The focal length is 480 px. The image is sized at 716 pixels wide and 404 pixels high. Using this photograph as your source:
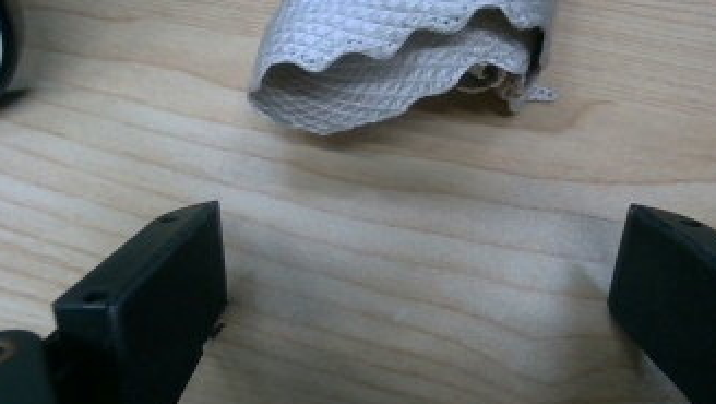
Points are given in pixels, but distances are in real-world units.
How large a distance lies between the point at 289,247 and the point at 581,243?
65mm

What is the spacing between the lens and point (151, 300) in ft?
0.208

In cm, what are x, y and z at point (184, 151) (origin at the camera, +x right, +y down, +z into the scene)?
(-4.3, -1.2, 11.9)

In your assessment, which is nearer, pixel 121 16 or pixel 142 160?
pixel 142 160

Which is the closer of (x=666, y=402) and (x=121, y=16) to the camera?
(x=666, y=402)

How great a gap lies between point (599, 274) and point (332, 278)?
0.188 feet

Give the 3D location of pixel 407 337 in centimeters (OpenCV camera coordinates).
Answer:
(1.0, 2.7, 9.6)

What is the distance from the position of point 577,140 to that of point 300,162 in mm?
69

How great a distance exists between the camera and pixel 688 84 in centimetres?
12.3

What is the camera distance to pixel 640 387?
0.293 ft

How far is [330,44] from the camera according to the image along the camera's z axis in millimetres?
92

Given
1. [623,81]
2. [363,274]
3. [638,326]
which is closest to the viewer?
[638,326]

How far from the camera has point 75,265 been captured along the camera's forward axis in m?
0.106

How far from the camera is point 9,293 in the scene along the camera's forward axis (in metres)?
0.103

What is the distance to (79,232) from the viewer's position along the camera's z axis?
110 mm

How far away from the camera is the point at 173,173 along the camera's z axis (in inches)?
4.58

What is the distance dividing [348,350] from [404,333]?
0.012m

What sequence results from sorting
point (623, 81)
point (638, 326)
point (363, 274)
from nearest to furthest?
point (638, 326) → point (363, 274) → point (623, 81)

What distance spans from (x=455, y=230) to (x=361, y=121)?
3.2 cm

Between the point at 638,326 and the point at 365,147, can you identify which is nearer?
the point at 638,326

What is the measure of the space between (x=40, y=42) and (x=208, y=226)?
101 millimetres

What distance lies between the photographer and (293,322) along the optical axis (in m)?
0.098

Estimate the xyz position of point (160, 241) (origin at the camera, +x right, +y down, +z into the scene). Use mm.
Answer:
(-29, 6, 71)
